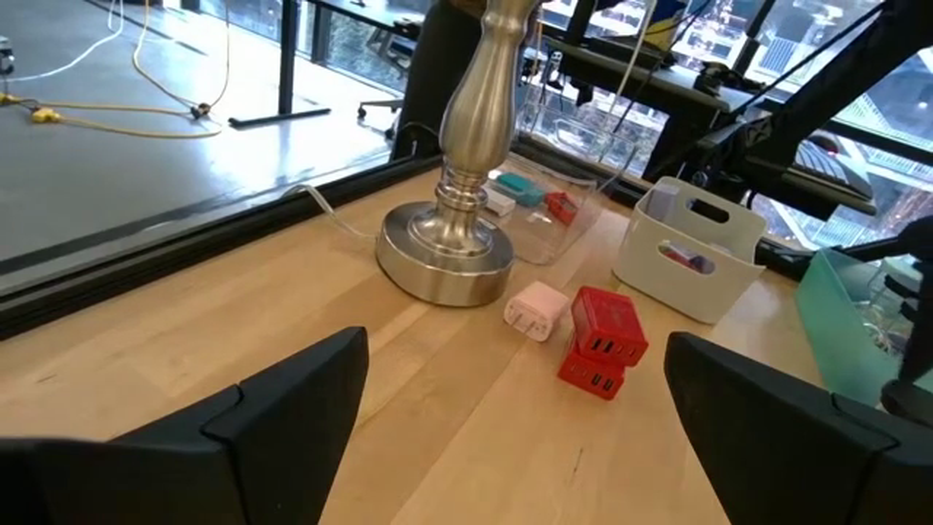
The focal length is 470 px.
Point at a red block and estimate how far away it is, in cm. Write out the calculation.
Pixel: (614, 343)
Opposite edges: (573, 318), (644, 337)
Apparent span = √((644 − 573)² + (337 − 318)²) = 73 px
Actual span ≈ 5.5 cm
Depth = focal length × actual span ÷ apparent span = 470 × 5.5 ÷ 73 = 35.4 cm
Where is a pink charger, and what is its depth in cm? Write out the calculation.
Pixel: (535, 308)
Opposite edges: (520, 330), (549, 288)
Apparent span = √((549 − 520)² + (330 − 288)²) = 51 px
Actual span ≈ 4.6 cm
Depth = focal length × actual span ÷ apparent span = 470 × 4.6 ÷ 51 = 42.4 cm
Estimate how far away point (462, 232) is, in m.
0.418
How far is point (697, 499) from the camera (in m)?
0.309
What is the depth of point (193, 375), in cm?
28.5
